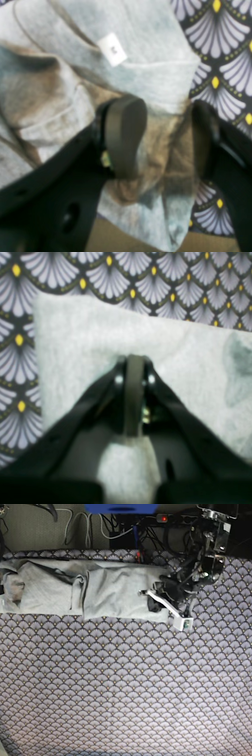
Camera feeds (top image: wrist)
Estimate the true distance between the point at (29, 108) and the point at (85, 159). A rough figure will do. The distance separating the point at (29, 108) and the point at (85, 159) is roughly 2 inches.
What's the depth of the point at (225, 151) in this frame? A rough figure will do. In this image, the depth of the point at (225, 151) is roughly 3 inches.
Estimate depth: the point at (230, 52). A rough figure will do. The camera is separated from the point at (230, 52) by 4 inches.
The point at (165, 131) is how far from the point at (87, 14)? A rough figure will do. The straight-line distance between the point at (87, 14) and the point at (165, 131) is 3 inches.
Measure the straight-line distance from the point at (225, 151) to the point at (230, 52). A rough figure will do. Taking depth into account, the point at (225, 151) and the point at (230, 52) are 2 inches apart.
